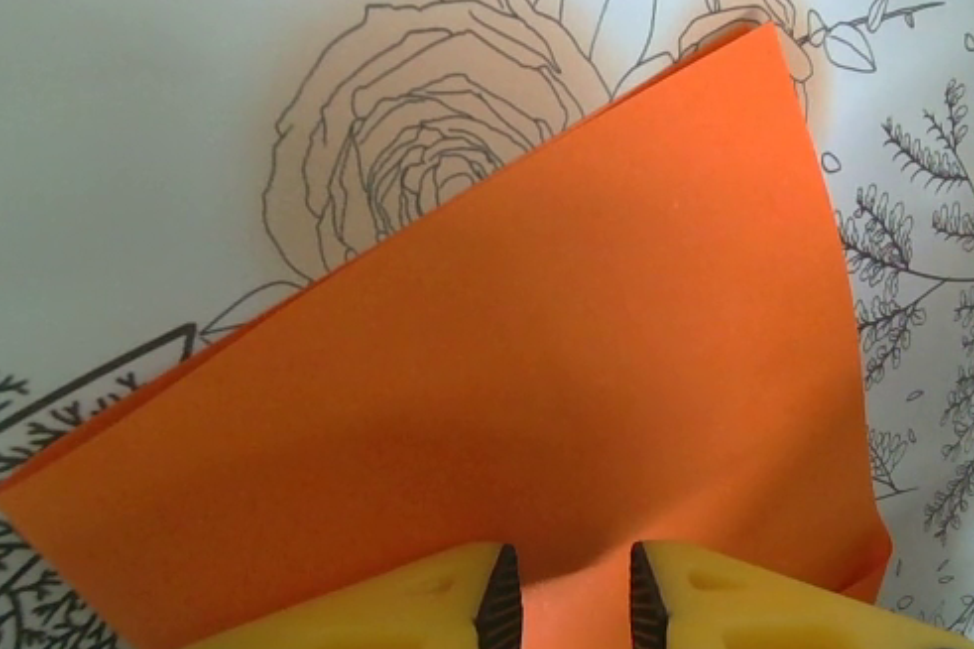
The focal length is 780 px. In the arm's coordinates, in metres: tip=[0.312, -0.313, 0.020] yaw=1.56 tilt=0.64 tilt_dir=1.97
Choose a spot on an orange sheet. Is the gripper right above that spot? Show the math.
Orange sheet: at (514, 389)
Spot straight below the gripper: (554, 558)
Error right in the picture ≈ -0.005 m
Error up in the picture ≈ 0.024 m
Picture right, in the arm's axes = (cos(yaw), sin(yaw)) = (cos(1.56), sin(1.56)) = (0.011, 1.000)
Picture up, in the arm's axes = (-sin(yaw), cos(yaw)) = (-1.000, 0.011)
Move = error right × picture right + error up × picture up = -0.005 × (0.011, 1.000) + 0.024 × (-1.000, 0.011) = (-0.024, -0.005) m
Target = tip + move = (0.312, -0.313) + (-0.024, -0.005) = (0.288, -0.318) m
Distance to move = √((-0.024)² + (-0.005)²) = 0.025 m
Lined up (within 0.02 m)? 0.025 ≥ 0.02, so no
